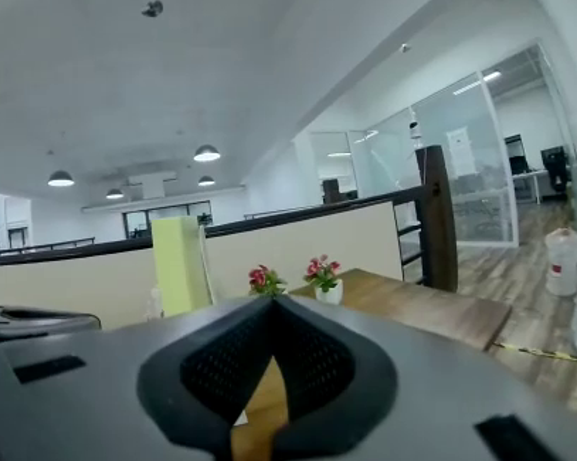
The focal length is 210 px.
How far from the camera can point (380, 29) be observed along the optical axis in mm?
1117

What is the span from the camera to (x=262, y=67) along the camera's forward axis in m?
3.04

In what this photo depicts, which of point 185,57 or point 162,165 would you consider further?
point 162,165

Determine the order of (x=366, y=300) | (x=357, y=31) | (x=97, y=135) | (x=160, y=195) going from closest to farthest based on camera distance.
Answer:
(x=366, y=300) < (x=357, y=31) < (x=97, y=135) < (x=160, y=195)

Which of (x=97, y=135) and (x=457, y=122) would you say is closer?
(x=457, y=122)

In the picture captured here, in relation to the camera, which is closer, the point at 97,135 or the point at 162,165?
the point at 97,135

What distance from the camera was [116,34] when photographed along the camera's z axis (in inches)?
59.56

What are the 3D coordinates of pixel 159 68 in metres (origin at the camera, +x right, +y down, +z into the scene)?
(-2.037, -2.467, 2.410)

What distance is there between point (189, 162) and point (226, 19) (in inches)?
193.31

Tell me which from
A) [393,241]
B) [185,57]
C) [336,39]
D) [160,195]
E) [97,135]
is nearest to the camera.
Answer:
[393,241]

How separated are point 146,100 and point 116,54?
4.119ft

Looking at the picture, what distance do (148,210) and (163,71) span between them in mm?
4597

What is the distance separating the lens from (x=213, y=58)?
2.54 meters

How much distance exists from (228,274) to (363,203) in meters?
0.67

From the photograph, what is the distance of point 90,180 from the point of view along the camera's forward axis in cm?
507.9

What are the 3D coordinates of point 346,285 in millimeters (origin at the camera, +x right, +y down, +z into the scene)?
(208, 202, 766)

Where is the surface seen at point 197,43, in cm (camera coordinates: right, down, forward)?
(-128.0, -259.3, 214.4)

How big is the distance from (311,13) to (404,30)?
1323 mm

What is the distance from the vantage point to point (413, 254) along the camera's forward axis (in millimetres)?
1260

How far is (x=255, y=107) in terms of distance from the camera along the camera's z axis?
388.5 centimetres

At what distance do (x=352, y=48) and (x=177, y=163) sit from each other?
6097 mm

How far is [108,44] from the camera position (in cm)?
160.3

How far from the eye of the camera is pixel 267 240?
2.591 feet
